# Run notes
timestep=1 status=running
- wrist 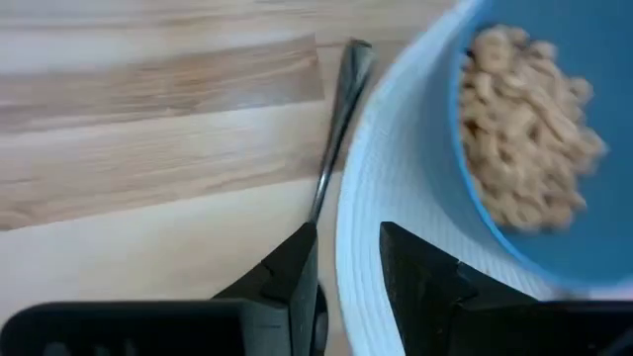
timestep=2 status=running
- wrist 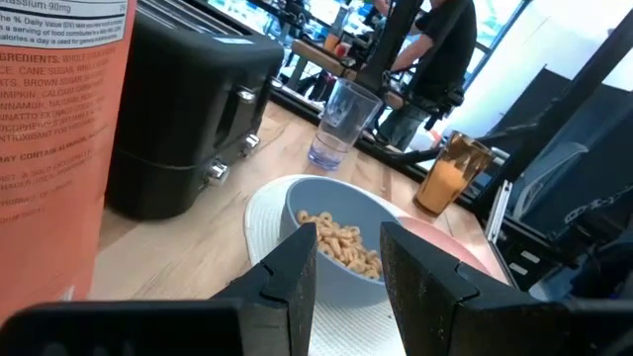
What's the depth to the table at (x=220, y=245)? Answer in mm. 314 mm.
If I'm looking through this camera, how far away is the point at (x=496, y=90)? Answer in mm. Approximately 4732 mm.
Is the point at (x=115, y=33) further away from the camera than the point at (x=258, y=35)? No
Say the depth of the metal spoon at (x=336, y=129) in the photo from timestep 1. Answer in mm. 190 mm, roughly.
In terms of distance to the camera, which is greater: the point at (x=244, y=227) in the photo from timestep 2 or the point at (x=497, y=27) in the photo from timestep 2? The point at (x=497, y=27) in the photo from timestep 2 is further away.
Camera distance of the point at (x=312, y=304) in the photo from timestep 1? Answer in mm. I'd estimate 87 mm.
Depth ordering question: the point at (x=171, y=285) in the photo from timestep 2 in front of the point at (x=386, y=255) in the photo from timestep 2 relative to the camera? No
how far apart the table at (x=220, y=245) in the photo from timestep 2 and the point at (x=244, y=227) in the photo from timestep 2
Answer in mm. Looks like 42 mm.
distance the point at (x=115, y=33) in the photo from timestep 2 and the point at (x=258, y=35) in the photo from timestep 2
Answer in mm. approx 321 mm
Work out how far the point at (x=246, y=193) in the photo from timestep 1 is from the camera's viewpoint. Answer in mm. It's 175 mm away.
